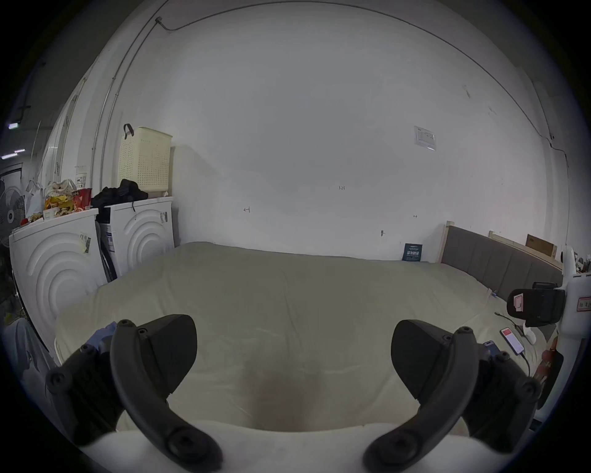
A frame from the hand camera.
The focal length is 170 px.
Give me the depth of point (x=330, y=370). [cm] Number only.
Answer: 33.3
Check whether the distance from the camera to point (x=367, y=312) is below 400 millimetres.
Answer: no
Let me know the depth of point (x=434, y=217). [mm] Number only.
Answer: 1103
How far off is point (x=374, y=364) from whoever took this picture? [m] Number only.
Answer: 0.341
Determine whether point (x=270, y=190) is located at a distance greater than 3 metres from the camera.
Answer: no
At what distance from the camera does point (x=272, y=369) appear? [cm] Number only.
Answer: 33.0
